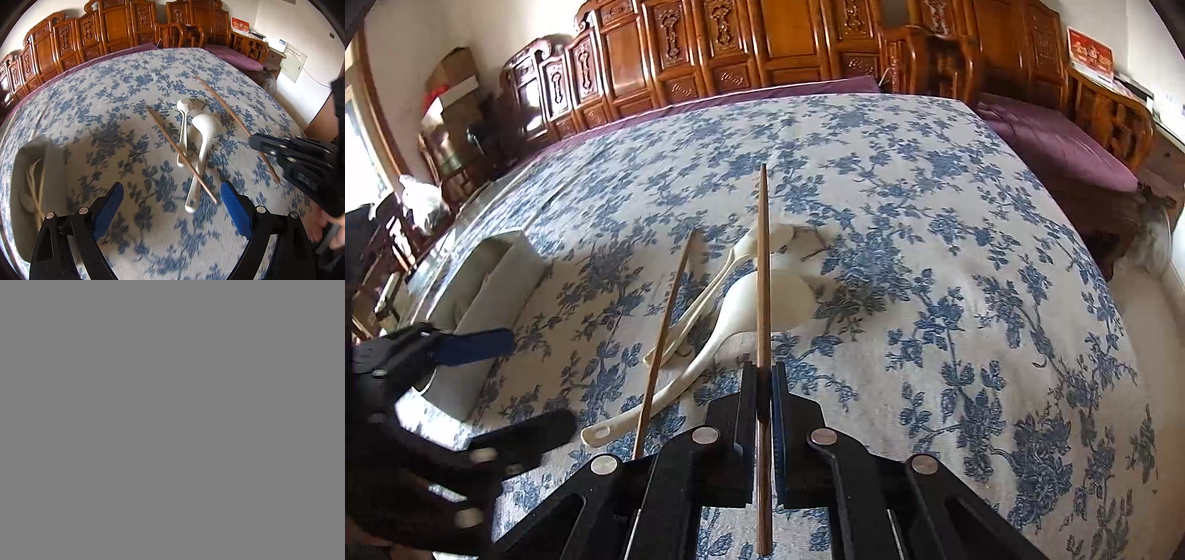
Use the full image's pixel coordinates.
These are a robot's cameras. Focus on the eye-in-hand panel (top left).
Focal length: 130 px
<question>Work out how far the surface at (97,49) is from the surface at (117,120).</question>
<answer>Around 107.2cm.</answer>
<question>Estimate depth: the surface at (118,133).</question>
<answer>About 21.5cm.</answer>
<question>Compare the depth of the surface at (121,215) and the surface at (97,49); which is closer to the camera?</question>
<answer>Looks like the surface at (121,215).</answer>
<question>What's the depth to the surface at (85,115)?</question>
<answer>I'd say 24.3cm.</answer>
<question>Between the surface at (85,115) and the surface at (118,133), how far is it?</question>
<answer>roughly 11.0cm</answer>
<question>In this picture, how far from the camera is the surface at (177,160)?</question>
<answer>18.7cm, roughly.</answer>
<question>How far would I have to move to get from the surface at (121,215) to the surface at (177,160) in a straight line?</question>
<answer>About 10.7cm.</answer>
